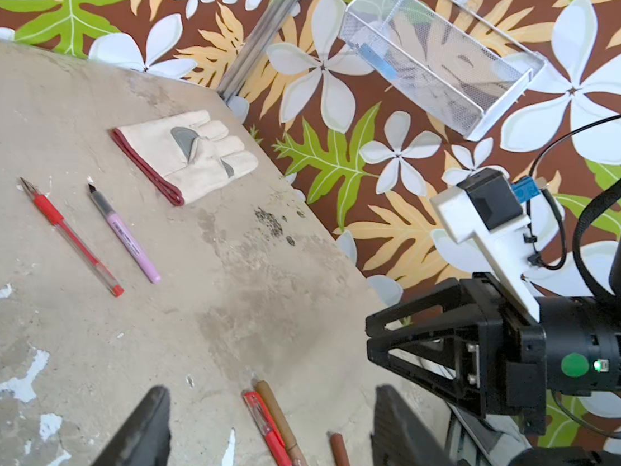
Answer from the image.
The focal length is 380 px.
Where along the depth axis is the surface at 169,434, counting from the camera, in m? around 0.098 meters
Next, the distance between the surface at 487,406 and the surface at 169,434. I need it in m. around 0.227 meters
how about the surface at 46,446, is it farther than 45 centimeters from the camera no
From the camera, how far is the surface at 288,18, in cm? around 77.3 centimeters
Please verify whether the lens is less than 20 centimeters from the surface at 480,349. no
